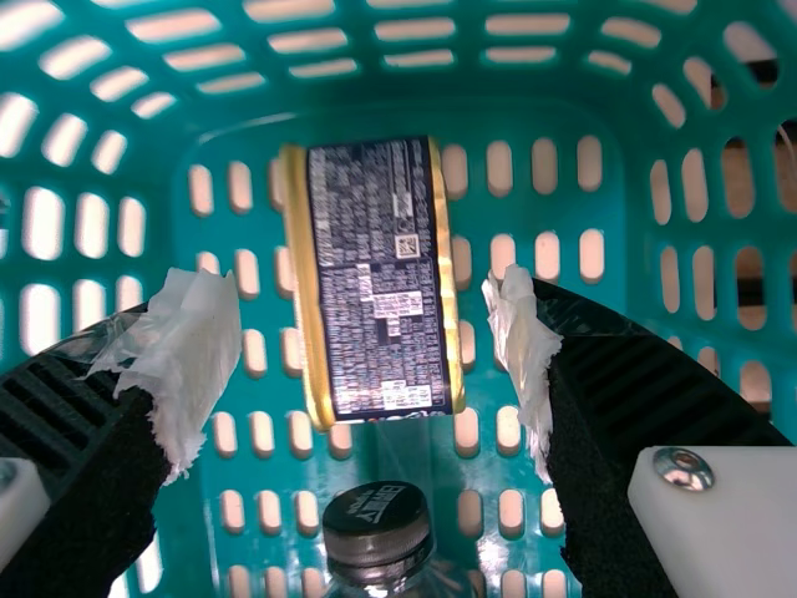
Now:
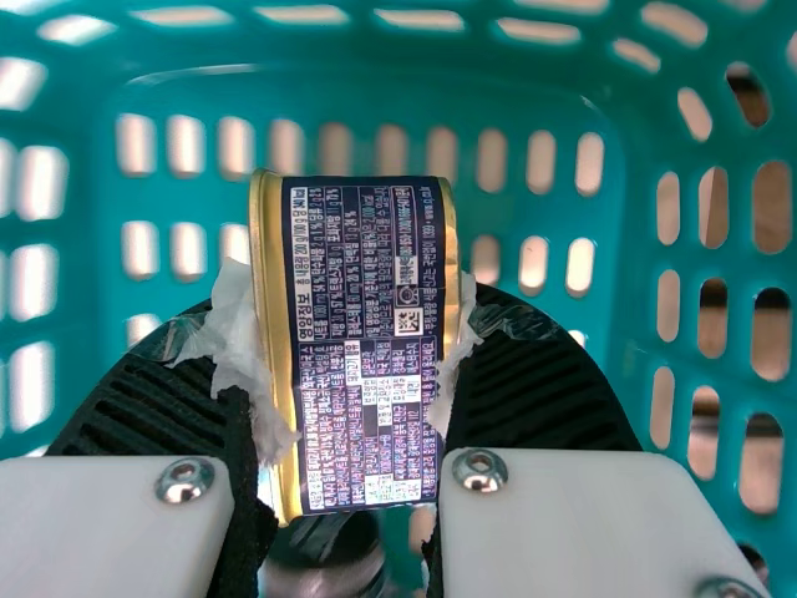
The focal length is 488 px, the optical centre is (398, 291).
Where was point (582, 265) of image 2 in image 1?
[593, 255]
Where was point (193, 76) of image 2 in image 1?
[241, 129]
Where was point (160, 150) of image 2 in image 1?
[218, 193]
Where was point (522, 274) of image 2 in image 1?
[538, 267]
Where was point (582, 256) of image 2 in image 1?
[592, 245]
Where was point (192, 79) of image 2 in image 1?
[241, 131]
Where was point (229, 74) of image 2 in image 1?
[270, 124]
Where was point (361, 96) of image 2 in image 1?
[379, 128]
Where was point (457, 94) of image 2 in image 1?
[462, 116]
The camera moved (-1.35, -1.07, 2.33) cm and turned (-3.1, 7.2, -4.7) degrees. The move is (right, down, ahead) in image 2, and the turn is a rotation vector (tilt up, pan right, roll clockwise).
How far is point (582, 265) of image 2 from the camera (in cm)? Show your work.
Match in image 1: (593, 255)
Lens distortion: small
With the camera's turn undone = (593, 255) rotated by (3.1, -7.2, 4.7) degrees = (529, 243)
Shift in x = 529 − 582 = -53 px
Pixels from centre = 529 − 398 = 131 px
Depth = (focal length × move right − pixels from centre × move ahead) ÷ shift = (488 × (-1.35) − 131 × 2.33) ÷ (-53) = (-658.8 − 305.23) ÷ (-53) = -964.03 ÷ (-53) = 18.2 cm
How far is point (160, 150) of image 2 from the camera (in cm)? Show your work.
Match in image 1: (218, 193)
Lens distortion: small
With the camera's turn undone = (218, 193) rotated by (3.1, -7.2, 4.7) degrees = (152, 141)
Shift in y = 141 − 150 = -9 px, too small to triangulate
Estimated depth ≈ 16.9 cm
